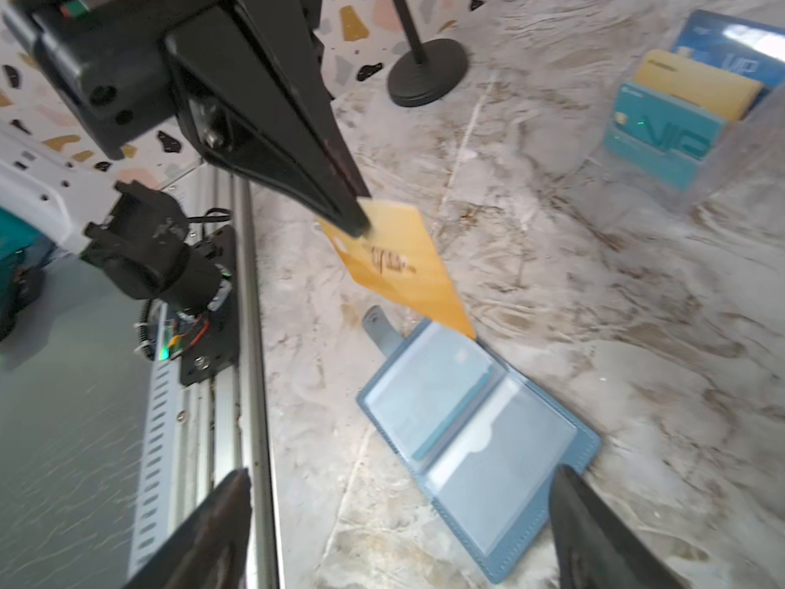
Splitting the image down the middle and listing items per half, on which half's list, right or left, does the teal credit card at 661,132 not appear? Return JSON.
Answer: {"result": "left"}
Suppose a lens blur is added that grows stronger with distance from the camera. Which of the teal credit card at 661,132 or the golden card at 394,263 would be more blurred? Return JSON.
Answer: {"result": "the teal credit card"}
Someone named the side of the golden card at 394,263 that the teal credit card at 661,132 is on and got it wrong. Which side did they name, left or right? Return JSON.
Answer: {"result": "left"}
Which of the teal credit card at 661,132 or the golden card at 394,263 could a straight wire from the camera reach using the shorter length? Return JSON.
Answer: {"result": "the golden card"}
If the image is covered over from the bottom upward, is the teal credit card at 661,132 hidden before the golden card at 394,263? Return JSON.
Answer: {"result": "no"}
